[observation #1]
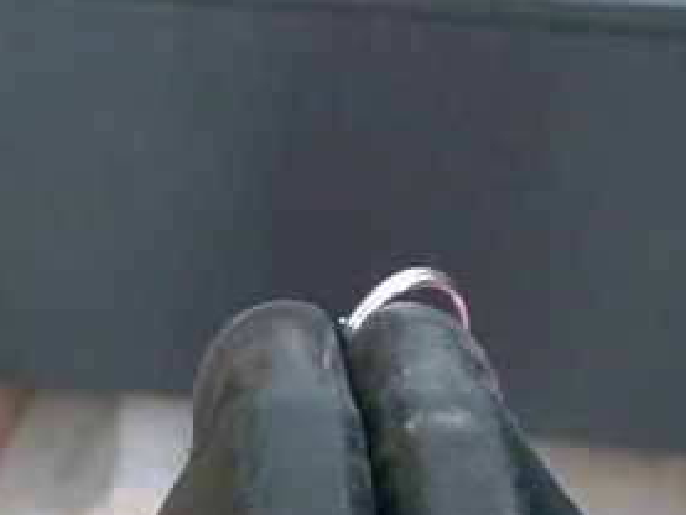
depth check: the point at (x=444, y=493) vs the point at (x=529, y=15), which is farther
point at (x=529, y=15)
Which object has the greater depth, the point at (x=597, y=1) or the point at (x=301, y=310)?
point at (x=597, y=1)
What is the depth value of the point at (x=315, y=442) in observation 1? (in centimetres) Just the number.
6.6
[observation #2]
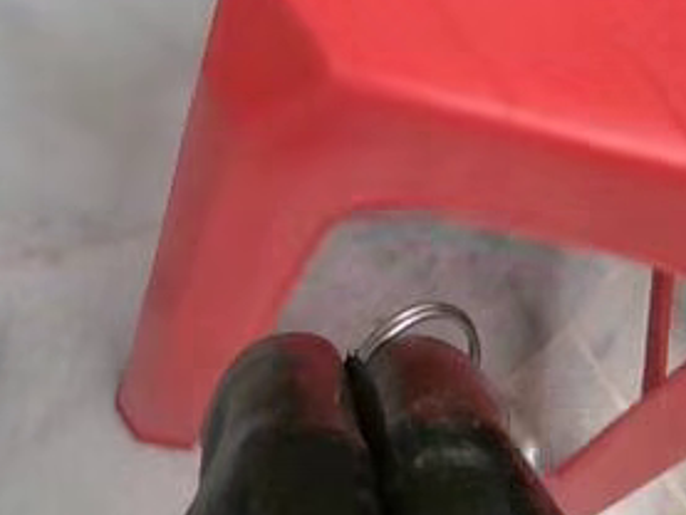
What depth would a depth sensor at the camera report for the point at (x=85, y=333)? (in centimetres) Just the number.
68.2
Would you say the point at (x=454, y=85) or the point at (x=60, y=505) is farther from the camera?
point at (x=60, y=505)
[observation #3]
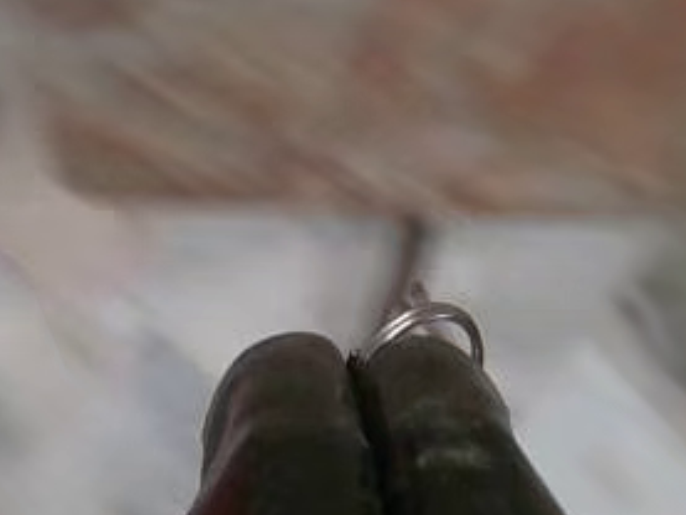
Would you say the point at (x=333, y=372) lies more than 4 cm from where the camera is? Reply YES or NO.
YES
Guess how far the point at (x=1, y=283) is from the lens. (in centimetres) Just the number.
73.4
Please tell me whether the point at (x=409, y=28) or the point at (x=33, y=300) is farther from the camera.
point at (x=33, y=300)
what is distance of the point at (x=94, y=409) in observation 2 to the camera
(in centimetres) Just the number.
66.4
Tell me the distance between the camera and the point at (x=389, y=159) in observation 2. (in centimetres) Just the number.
29.7
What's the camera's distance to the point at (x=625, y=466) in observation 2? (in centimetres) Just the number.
51.0
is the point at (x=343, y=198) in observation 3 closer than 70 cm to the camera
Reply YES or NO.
YES
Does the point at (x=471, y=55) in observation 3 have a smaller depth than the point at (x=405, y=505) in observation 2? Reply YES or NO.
NO
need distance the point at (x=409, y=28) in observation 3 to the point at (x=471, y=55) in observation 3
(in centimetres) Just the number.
3.1
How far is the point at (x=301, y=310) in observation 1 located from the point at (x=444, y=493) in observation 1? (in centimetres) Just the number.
2.9
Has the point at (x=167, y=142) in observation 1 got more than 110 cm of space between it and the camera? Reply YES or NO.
NO
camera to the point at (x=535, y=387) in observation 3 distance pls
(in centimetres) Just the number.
76.8
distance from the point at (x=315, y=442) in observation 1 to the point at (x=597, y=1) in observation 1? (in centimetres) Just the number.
56.6
